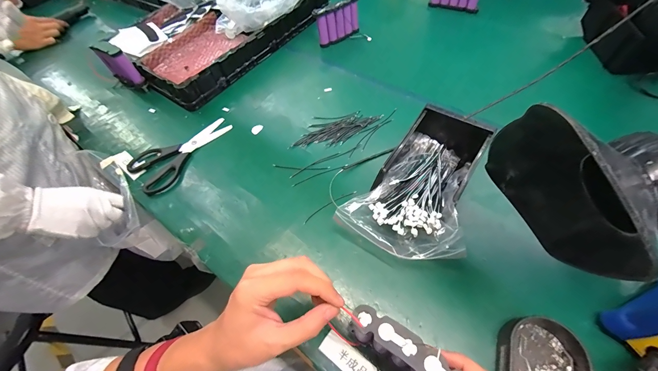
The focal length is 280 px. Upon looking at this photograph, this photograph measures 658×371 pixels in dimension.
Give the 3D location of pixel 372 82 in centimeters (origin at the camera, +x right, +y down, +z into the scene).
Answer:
(9.3, -21.7, 58.6)

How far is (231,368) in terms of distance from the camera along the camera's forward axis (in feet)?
0.81

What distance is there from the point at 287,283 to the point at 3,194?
0.42 m

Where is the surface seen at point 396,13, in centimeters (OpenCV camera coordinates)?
(21.0, -53.2, 85.9)

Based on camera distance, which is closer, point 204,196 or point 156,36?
point 204,196

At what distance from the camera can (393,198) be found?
1.203ft

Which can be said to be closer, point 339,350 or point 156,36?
point 339,350

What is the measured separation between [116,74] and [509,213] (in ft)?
2.81

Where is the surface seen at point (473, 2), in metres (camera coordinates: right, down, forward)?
(0.355, -0.451, 0.682)

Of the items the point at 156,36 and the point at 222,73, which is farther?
the point at 156,36

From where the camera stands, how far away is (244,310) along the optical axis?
0.777 feet

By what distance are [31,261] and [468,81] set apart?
933mm

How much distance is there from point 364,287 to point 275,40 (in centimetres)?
60.6

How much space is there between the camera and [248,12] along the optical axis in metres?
0.60

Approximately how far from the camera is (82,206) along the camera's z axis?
1.398ft

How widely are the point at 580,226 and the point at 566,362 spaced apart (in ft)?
0.54

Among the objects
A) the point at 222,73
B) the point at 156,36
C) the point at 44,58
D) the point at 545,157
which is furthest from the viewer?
the point at 44,58

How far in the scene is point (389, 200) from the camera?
36.4 cm

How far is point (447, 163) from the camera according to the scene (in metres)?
0.43

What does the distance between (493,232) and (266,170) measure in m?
0.36

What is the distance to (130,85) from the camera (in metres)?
0.66

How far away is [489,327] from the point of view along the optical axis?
325 mm

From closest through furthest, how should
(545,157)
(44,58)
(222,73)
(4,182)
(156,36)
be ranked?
(545,157)
(4,182)
(222,73)
(156,36)
(44,58)
